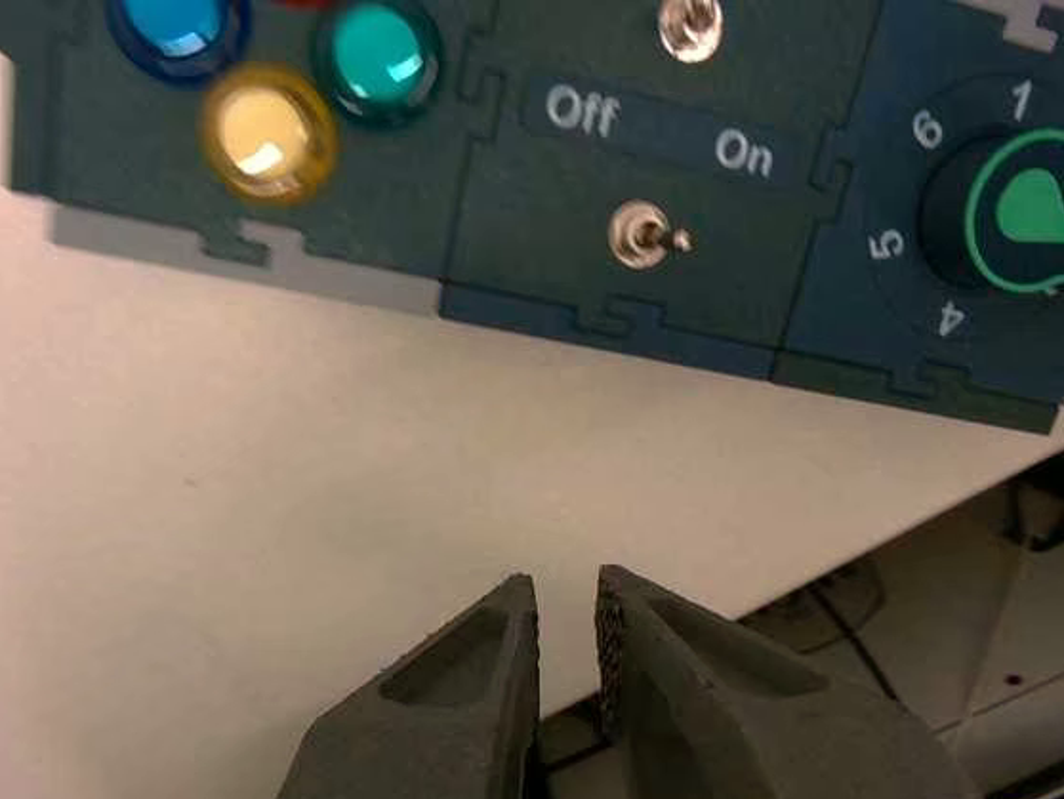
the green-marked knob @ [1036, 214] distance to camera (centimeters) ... 22
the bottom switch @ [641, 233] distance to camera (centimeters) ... 24
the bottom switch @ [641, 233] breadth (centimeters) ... 2
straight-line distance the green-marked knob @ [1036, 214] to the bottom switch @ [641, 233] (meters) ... 0.11
